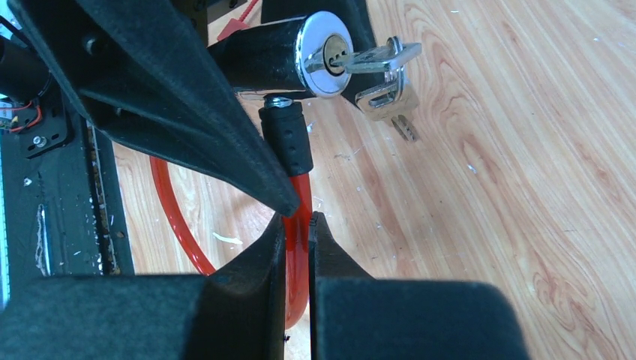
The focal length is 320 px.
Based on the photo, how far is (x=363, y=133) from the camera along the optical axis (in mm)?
319

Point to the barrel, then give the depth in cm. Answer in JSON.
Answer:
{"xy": [282, 52], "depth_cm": 9.8}

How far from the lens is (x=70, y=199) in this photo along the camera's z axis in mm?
377

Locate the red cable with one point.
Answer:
(297, 188)

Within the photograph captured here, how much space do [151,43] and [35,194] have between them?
0.43m

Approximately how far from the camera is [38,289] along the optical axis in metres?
0.03

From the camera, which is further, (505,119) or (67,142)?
(67,142)

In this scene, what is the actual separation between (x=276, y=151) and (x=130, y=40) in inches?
2.18

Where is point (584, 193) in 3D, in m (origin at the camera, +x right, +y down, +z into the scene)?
(0.224, 0.012, 0.266)

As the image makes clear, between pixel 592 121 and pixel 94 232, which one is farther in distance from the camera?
pixel 94 232

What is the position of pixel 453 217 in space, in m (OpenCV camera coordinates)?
(0.122, 0.035, 0.284)

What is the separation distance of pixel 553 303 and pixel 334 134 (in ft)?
0.76

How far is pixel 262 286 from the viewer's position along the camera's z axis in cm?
6.5

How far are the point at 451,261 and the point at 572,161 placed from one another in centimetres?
13.4

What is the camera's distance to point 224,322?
1.70 inches

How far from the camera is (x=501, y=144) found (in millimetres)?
289

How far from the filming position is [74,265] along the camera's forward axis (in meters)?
0.36

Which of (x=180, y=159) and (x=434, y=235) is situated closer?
(x=180, y=159)

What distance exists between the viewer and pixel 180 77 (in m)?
0.08
